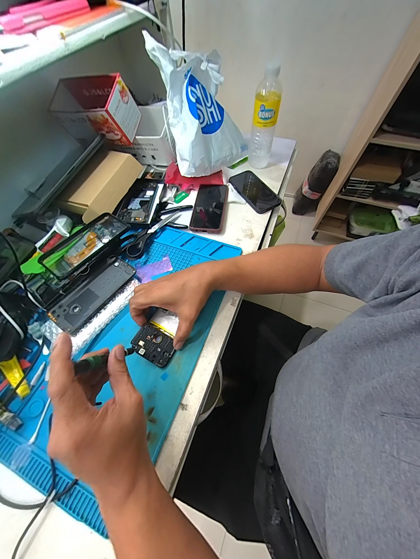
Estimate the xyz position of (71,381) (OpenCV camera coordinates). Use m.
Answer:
(-0.130, 0.096, 0.187)

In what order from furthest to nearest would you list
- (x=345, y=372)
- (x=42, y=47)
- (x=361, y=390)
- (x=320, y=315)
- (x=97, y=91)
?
(x=320, y=315) > (x=97, y=91) > (x=42, y=47) > (x=345, y=372) > (x=361, y=390)

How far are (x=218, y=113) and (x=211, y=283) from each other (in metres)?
0.50

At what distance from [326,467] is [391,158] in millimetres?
1226

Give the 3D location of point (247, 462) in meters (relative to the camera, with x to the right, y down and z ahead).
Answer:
(0.086, 0.420, 0.457)

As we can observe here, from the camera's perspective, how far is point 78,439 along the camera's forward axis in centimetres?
17.4

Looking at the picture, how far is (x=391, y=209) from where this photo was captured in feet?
3.21

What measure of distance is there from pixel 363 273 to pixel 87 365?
376mm

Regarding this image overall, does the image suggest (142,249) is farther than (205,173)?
No

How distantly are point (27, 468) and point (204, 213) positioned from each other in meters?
0.93

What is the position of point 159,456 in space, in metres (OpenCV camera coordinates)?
(-0.072, 0.251, 0.282)

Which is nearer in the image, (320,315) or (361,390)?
(361,390)

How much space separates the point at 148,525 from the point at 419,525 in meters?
0.23

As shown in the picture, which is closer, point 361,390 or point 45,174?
point 361,390

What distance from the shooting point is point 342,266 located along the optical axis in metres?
0.31

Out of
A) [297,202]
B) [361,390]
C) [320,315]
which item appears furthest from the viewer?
[297,202]

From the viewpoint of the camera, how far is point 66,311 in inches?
14.51

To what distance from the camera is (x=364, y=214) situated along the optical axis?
1136 millimetres

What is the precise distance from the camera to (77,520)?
0.832 feet

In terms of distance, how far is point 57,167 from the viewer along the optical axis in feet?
1.77

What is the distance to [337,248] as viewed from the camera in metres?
0.34

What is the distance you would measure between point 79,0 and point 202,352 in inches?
29.93

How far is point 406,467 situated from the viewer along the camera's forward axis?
16.5cm
